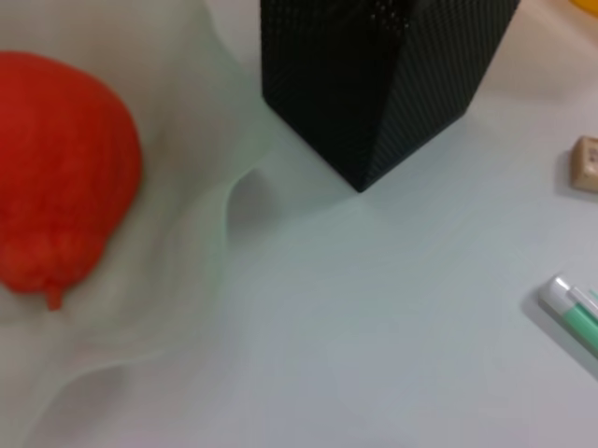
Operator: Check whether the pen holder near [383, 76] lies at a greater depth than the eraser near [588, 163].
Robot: No.
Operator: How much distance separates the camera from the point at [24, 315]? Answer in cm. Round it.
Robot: Roughly 22 centimetres.
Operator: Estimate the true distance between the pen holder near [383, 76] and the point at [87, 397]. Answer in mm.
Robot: Roughly 159 millimetres.
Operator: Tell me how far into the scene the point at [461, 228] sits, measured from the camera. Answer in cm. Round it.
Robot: Roughly 25 centimetres.
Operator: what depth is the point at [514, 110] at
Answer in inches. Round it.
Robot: Roughly 11 inches.
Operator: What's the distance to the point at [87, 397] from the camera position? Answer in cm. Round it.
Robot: Roughly 22 centimetres.
